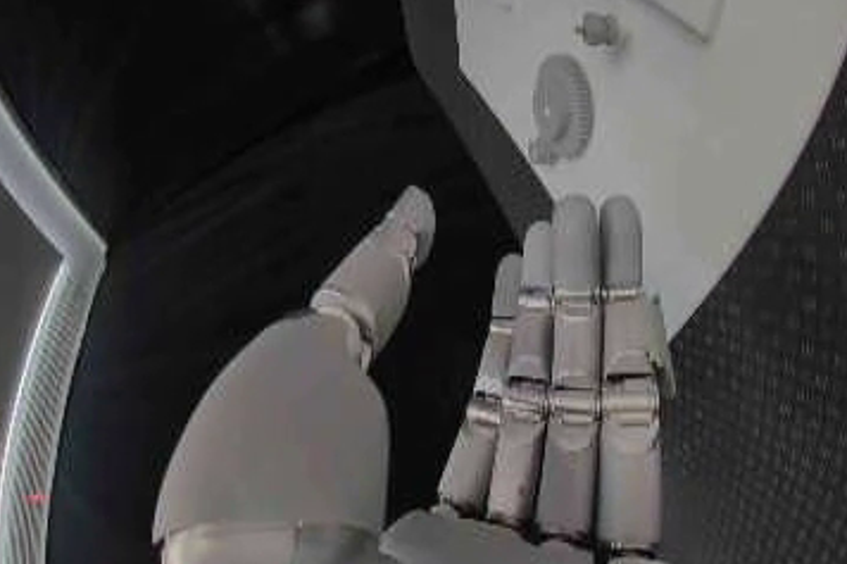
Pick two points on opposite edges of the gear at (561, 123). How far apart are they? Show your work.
Physical span ≈ 6.5 cm
Edge pixels: (558, 162), (567, 55)
Apparent span = √((567 − 558)² + (162 − 55)²) = 107 px
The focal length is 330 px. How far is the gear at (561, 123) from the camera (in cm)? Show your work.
Distance = focal length × physical span ÷ apparent span = 330 × 6.5 ÷ 107 = 20.0 cm
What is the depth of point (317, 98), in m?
1.146
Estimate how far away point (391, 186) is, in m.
1.025
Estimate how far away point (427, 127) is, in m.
1.123
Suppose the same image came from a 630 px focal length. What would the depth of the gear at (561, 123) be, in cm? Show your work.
Distance = focal length × physical span ÷ apparent span = 630 × 6.5 ÷ 107 = 38.3 cm
